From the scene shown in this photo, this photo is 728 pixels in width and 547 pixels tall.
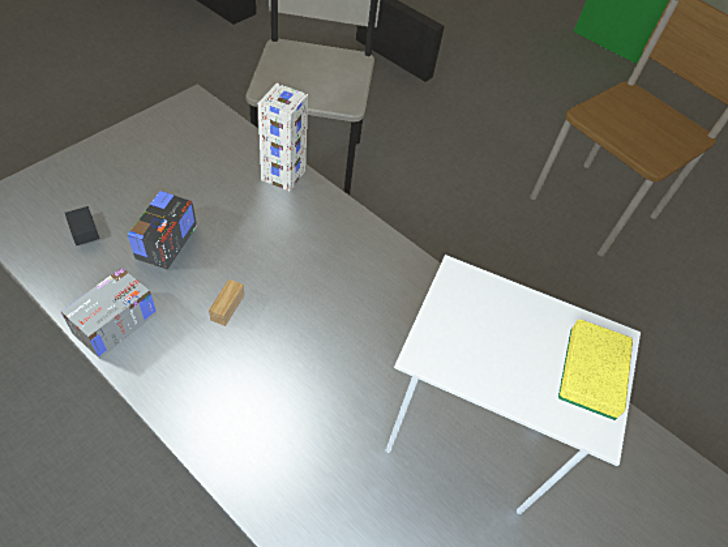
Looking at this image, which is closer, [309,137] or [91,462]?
[91,462]

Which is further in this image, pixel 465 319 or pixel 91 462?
pixel 91 462

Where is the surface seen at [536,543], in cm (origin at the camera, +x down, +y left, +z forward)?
(38.8, -24.9, 87.3)

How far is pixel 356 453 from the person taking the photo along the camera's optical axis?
922mm

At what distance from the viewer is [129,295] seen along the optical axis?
3.162 ft

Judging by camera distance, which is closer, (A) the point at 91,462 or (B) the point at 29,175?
(B) the point at 29,175

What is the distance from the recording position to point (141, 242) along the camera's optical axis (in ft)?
3.42

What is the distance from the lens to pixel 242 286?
1.04 m

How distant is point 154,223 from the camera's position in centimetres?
105.7

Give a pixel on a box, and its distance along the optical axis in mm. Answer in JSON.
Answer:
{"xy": [110, 312], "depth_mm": 941}

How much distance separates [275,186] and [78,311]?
47.1 centimetres

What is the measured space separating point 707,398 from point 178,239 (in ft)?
6.37

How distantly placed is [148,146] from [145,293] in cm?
44.1

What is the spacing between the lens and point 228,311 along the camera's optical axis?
1.02 metres

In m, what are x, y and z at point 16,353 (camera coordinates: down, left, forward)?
(0.263, 1.150, 1.965)

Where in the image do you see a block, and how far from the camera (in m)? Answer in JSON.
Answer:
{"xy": [226, 302], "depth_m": 1.020}

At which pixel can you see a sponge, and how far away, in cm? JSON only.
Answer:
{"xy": [596, 370], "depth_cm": 69.1}

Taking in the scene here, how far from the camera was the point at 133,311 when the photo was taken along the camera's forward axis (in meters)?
0.97

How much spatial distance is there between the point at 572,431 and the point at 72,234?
897 mm

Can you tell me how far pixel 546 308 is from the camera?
768 mm
